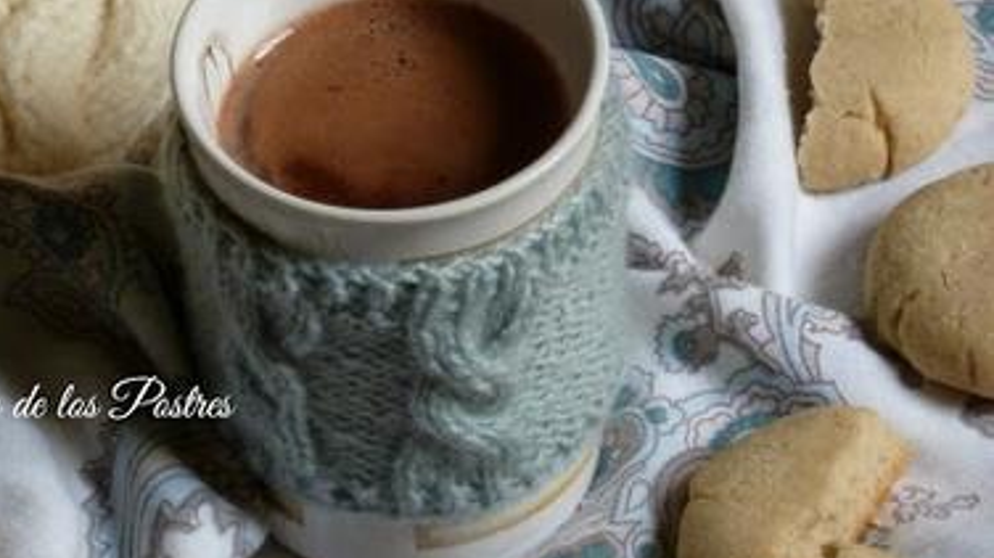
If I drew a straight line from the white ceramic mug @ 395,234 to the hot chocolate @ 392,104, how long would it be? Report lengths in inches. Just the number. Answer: 1.5
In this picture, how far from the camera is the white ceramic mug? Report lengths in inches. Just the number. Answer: 22.4
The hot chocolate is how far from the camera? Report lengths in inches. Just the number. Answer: 23.5
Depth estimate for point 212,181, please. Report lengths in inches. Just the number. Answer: 22.9
